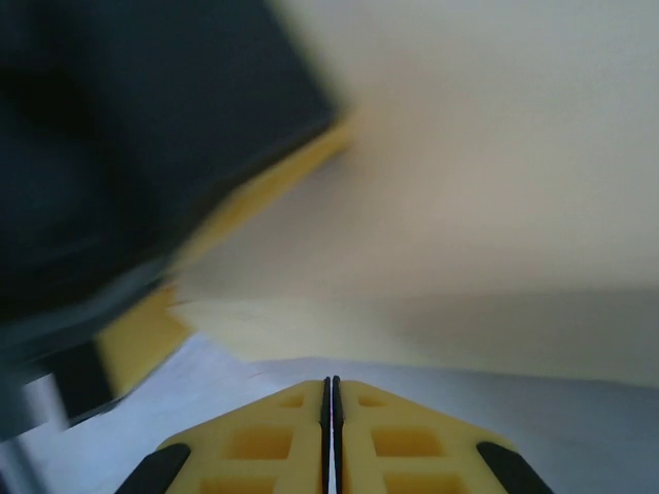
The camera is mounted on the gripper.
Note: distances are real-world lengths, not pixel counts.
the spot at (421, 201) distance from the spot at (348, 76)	6.2 centimetres
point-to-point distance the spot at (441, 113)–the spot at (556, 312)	6.8 centimetres
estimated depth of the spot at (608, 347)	9.2 centimetres
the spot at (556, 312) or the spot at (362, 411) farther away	the spot at (556, 312)
